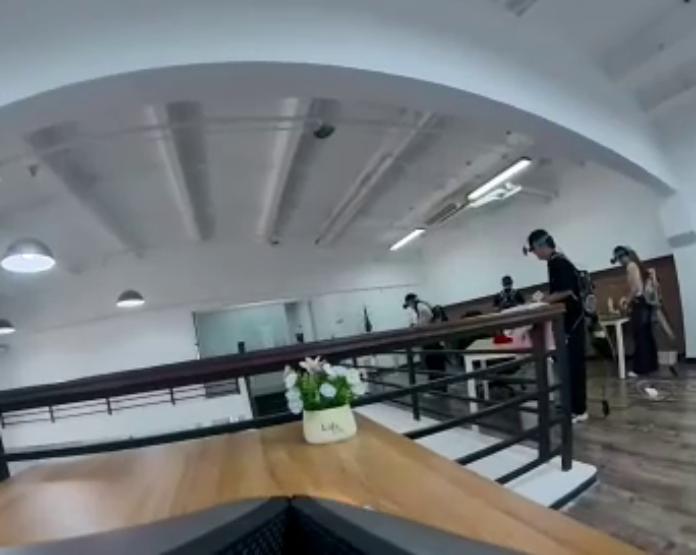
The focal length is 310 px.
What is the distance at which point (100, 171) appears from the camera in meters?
3.334

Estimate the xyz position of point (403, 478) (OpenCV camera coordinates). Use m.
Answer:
(0.099, 0.307, 0.415)

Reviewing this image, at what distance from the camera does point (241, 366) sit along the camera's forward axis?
0.891 meters

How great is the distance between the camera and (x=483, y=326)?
130.8cm

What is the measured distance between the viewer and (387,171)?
4909 mm

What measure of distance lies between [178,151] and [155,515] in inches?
169.08

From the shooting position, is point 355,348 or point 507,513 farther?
point 355,348

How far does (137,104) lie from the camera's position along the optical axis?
113.8 centimetres

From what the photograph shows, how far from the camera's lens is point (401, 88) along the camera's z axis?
149.8cm

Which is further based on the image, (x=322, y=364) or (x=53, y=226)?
(x=53, y=226)

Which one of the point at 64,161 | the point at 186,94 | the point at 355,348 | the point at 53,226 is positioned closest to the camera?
the point at 355,348

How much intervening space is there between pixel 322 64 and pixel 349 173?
3.859 m

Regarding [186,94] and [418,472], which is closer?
[418,472]

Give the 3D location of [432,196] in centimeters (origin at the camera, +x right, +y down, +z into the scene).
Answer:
(154.7, -150.1, 573.8)

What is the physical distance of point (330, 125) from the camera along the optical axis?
283.9cm

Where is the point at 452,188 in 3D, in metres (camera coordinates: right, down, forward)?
(1.795, -1.550, 5.331)

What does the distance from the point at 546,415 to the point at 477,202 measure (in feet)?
13.053

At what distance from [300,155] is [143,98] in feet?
10.985

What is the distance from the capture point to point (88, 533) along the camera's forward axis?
0.239 metres

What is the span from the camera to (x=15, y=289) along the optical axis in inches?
162.37

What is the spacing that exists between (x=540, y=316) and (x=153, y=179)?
4.808 metres

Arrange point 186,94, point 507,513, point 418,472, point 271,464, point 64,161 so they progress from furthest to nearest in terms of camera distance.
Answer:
point 64,161 > point 186,94 > point 271,464 > point 418,472 > point 507,513

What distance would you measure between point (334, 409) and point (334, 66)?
1.398 meters
